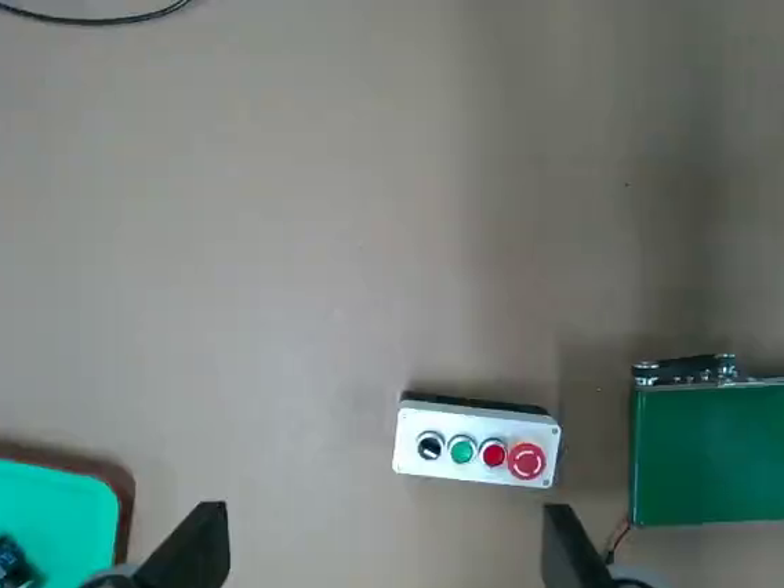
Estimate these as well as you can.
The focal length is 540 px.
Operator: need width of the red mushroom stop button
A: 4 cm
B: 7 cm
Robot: A: 4 cm
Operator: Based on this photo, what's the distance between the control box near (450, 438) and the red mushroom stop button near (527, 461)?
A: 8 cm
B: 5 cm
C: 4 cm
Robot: A: 8 cm
